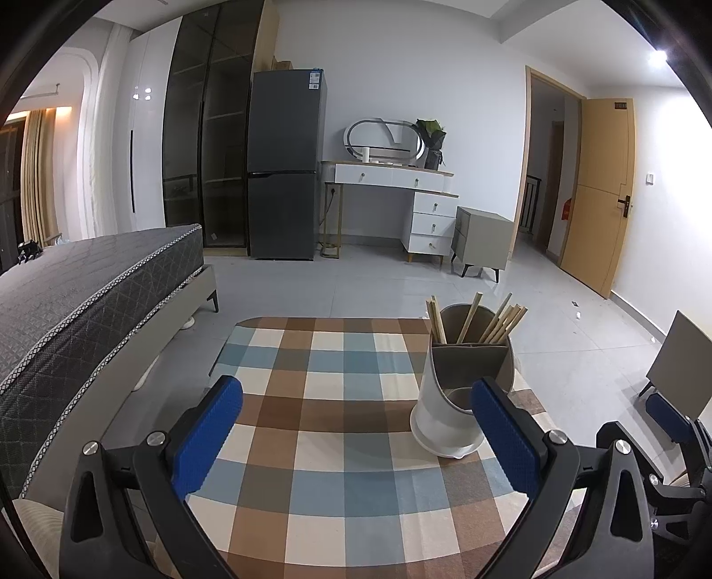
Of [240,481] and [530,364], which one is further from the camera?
[530,364]

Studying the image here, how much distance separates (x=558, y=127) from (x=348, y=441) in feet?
15.76

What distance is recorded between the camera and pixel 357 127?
74.86 inches

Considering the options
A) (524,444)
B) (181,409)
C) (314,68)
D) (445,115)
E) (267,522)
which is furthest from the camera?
(445,115)

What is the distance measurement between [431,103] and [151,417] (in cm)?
267.7

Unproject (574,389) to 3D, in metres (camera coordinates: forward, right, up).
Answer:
(0.863, 0.945, -0.370)

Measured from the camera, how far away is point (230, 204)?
1817 mm

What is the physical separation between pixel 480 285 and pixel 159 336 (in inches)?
74.54

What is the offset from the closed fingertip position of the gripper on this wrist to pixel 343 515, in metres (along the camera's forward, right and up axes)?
(0.112, -0.013, -0.202)

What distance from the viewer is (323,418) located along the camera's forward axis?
372 millimetres

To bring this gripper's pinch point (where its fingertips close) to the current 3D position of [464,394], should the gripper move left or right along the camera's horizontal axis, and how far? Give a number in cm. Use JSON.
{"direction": "right", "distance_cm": 12.5}

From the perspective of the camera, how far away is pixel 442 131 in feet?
5.85

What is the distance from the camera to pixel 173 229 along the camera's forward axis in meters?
1.01

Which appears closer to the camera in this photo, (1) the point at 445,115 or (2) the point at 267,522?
(2) the point at 267,522

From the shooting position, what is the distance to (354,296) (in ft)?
4.98

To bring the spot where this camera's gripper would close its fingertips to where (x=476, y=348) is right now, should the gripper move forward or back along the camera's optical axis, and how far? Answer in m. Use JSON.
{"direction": "forward", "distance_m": 0.172}

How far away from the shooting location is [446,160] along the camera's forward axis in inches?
79.80

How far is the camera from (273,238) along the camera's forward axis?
1.85 metres

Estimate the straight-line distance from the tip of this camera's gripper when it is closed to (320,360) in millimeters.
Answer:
372

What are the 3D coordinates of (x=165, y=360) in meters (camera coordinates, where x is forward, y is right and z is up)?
(0.894, -0.757, -0.223)

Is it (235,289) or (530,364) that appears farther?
(235,289)

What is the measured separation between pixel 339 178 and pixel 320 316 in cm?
99.0

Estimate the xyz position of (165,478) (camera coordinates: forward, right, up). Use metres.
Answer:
(0.047, -0.049, -0.045)

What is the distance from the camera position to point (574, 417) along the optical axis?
2.395 ft

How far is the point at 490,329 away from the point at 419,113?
2247 millimetres

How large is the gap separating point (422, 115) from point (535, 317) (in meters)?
1.79

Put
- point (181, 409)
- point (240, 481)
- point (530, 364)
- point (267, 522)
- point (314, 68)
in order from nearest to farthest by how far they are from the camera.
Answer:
point (267, 522) < point (240, 481) < point (181, 409) < point (530, 364) < point (314, 68)
